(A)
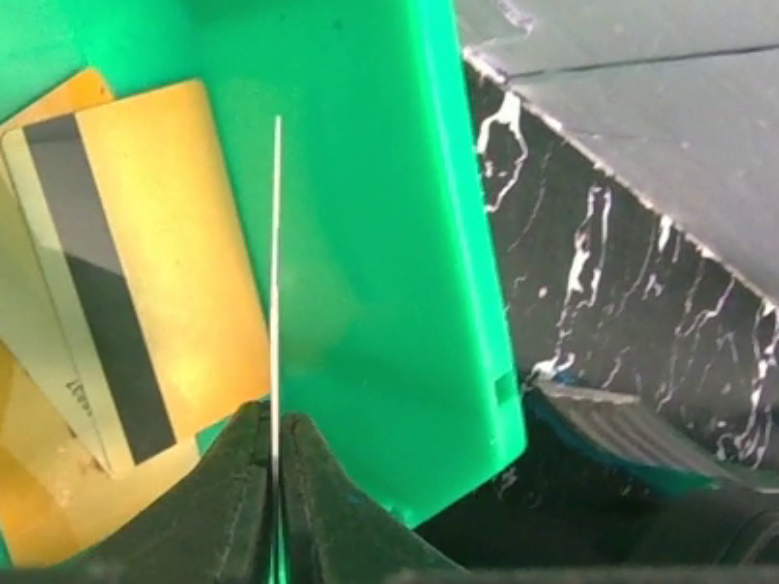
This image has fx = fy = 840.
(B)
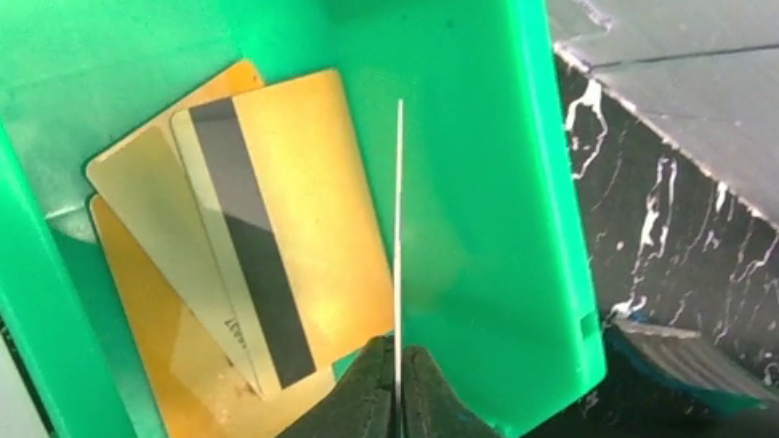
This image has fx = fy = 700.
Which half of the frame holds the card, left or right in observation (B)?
left
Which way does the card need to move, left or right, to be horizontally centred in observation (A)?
right
